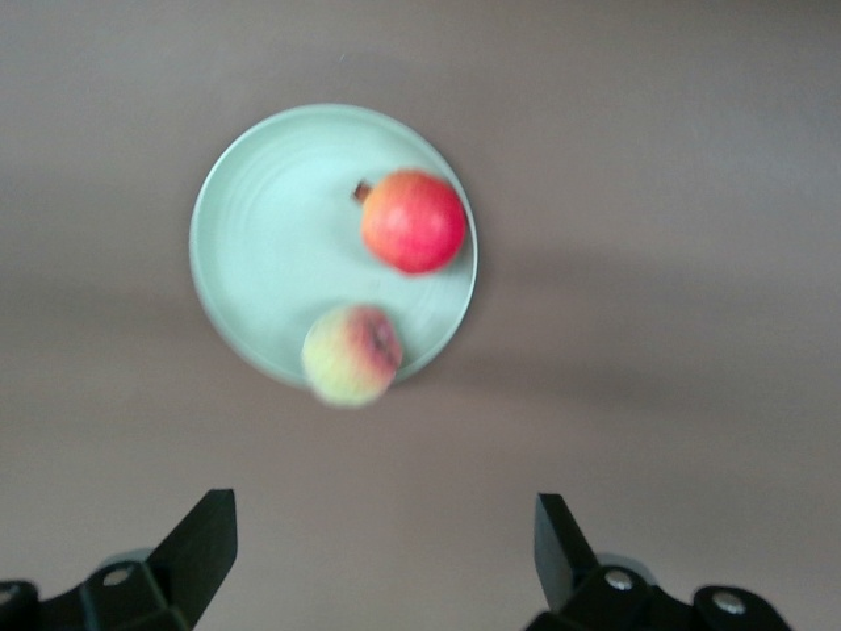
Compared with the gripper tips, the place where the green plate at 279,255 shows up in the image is higher.
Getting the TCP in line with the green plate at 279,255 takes 10.4 cm to the left and 8.1 cm up.
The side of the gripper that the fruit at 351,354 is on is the left.
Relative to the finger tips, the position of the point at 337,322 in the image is higher.
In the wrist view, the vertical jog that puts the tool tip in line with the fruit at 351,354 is 0.7 cm up.
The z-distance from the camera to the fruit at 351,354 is 38.0 cm.
